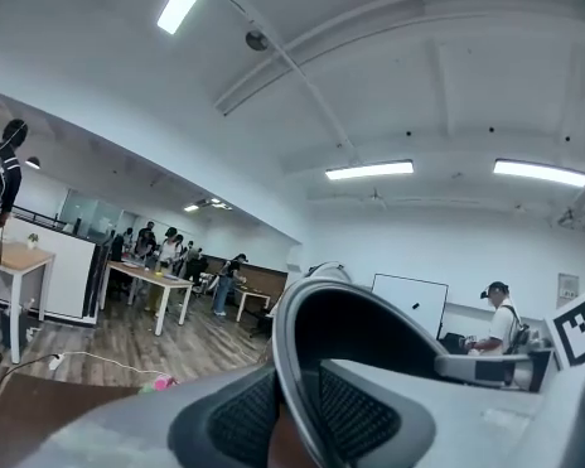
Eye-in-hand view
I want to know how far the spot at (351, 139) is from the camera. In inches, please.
Its depth is about 106.1 in.
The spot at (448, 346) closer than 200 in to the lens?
Yes.
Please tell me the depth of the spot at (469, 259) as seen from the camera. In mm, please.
About 2346 mm from the camera.
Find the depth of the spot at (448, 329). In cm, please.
Roughly 219.9 cm.
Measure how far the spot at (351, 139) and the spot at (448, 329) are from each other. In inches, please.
Roughly 128.4 in.
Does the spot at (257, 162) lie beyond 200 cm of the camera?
Yes.
